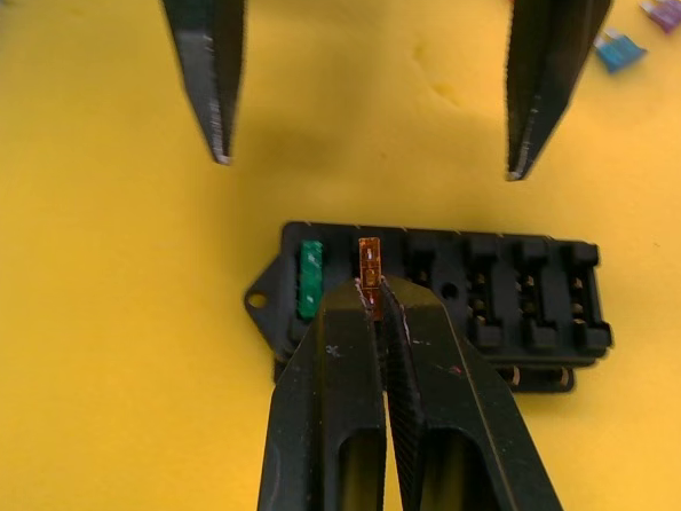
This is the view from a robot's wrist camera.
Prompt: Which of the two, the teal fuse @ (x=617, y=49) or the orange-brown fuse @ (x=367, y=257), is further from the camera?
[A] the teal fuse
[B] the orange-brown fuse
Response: [A]

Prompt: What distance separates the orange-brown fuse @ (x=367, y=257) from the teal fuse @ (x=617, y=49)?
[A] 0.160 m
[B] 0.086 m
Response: [A]

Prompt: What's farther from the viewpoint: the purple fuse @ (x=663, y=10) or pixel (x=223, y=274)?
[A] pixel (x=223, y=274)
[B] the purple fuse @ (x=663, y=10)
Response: [B]

